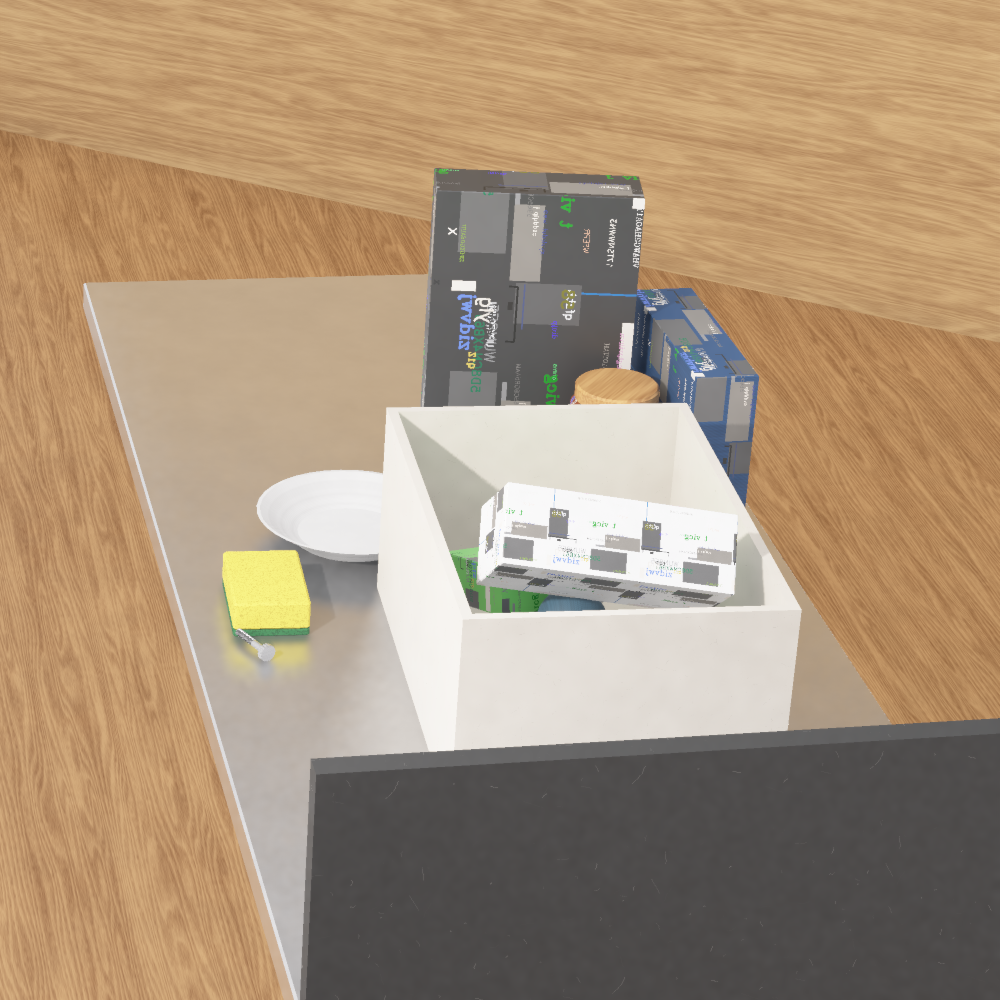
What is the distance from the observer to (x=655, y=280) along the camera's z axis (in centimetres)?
563.5

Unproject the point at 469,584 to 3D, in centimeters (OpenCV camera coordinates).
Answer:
(-2.4, 6.8, 264.2)

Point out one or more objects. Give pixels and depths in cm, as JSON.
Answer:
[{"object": "bolt", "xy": [263, 649], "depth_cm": 271.5}, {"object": "box", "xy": [606, 548], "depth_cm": 251.7}]

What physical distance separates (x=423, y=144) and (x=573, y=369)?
9.195 ft

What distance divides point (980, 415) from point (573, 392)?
7.508 feet

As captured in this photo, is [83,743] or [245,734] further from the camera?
[83,743]

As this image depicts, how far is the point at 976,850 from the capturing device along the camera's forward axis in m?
2.252

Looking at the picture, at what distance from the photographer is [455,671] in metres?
2.482

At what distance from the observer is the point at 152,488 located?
9.850 feet

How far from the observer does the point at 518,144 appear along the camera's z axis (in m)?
5.693

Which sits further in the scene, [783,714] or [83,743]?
[83,743]

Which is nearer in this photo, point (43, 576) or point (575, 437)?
point (575, 437)

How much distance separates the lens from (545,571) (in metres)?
2.508

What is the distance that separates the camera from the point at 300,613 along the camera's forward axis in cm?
275.7

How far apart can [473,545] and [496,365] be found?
232 mm

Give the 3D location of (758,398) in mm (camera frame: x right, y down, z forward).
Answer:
(408, -160, 5212)

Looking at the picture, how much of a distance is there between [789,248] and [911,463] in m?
0.669

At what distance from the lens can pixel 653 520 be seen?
99.75 inches
